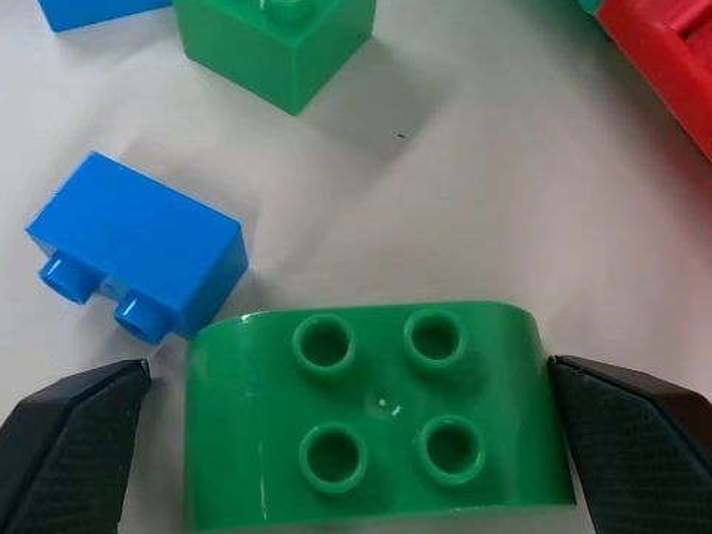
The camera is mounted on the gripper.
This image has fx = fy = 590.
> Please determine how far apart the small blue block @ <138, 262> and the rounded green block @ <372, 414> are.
Roughly 4.5 cm.
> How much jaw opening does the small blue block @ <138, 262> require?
That'd be about 2.2 cm.
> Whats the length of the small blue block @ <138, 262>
I'd put the small blue block @ <138, 262> at 3.4 cm.
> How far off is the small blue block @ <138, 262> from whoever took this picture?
Looks like 9.6 cm.
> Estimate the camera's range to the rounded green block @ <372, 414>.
8.3 cm, roughly.
